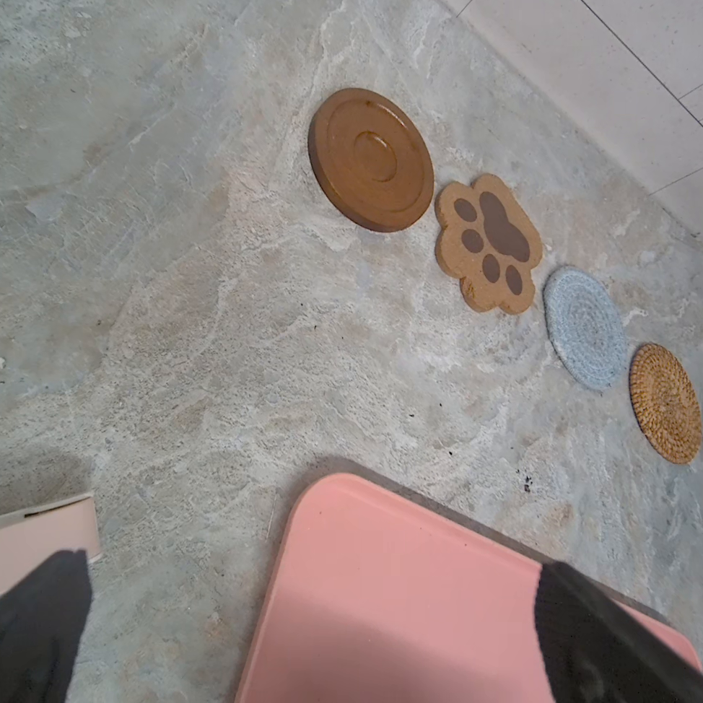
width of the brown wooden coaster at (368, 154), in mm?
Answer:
Looks like 109 millimeters.
